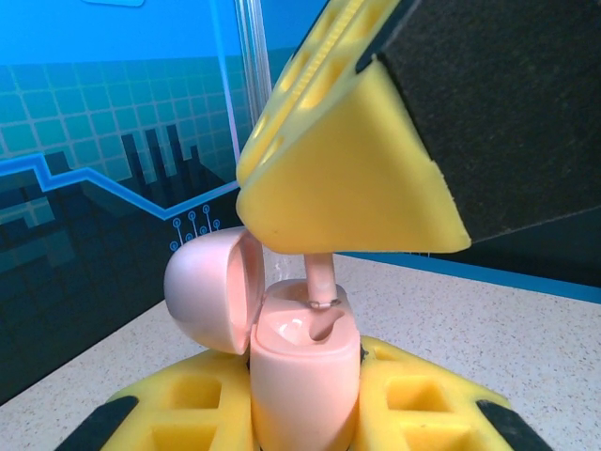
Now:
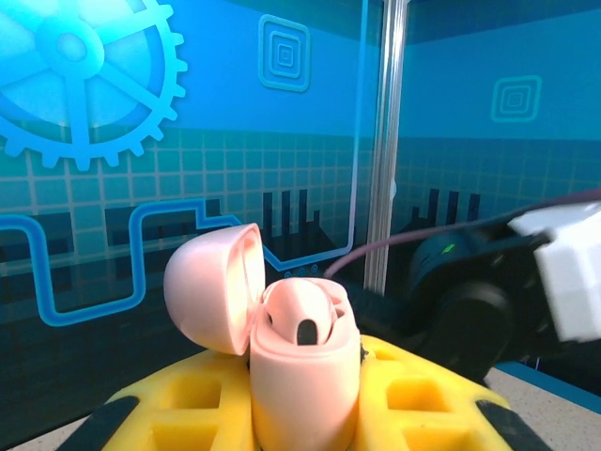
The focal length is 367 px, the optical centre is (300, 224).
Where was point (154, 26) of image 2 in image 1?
out of view
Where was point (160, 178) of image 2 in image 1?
out of view
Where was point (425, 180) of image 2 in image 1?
hidden
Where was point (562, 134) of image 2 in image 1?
hidden
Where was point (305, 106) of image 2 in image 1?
[147, 24]
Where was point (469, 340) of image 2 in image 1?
moved
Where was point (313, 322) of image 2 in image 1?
moved
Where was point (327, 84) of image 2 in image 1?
out of view
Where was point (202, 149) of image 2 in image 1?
[17, 92]
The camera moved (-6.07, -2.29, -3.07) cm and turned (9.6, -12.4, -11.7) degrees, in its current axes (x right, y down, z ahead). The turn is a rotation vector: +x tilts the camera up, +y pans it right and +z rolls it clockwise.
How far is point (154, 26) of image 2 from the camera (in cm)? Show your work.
Match in image 1: out of view, so can't triangulate
Depth by eye ≈ 49.3 cm
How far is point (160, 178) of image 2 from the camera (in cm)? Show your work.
Match in image 1: out of view, so can't triangulate
Depth by eye ≈ 53.4 cm
